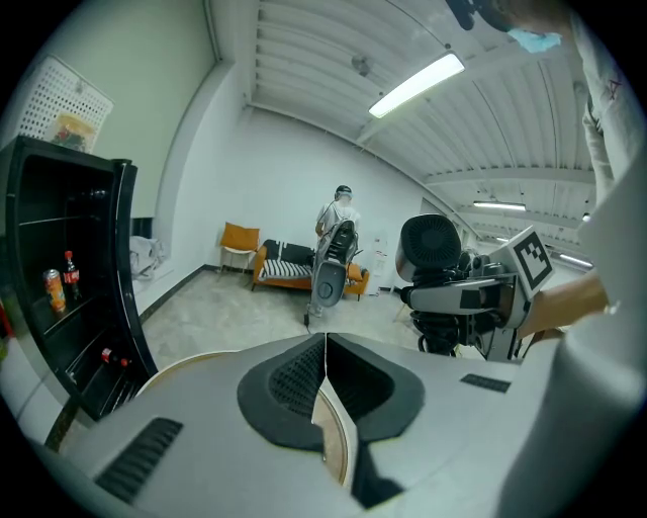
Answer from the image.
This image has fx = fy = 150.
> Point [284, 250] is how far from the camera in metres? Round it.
2.5
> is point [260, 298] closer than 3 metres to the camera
yes
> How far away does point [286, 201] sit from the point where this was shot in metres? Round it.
2.4
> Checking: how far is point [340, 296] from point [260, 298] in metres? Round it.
1.0
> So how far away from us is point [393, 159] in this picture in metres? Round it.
2.9
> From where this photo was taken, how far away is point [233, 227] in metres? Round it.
2.0
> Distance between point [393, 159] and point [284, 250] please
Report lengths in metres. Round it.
3.0
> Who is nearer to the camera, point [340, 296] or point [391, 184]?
point [340, 296]
